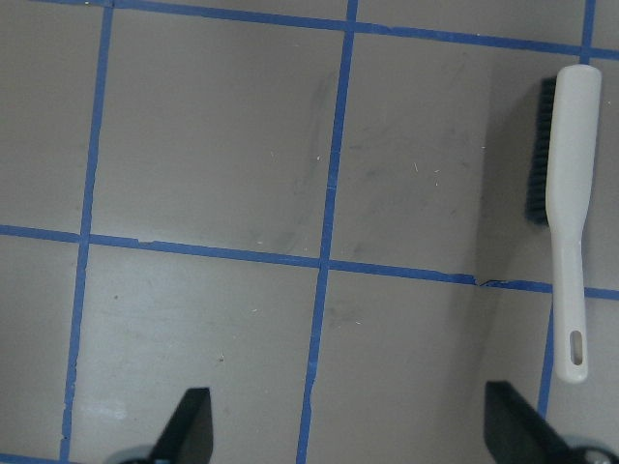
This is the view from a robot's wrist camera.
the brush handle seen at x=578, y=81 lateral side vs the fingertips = right
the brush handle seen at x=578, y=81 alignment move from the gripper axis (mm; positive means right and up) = (222, 167)
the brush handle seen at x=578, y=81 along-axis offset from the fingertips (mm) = 255
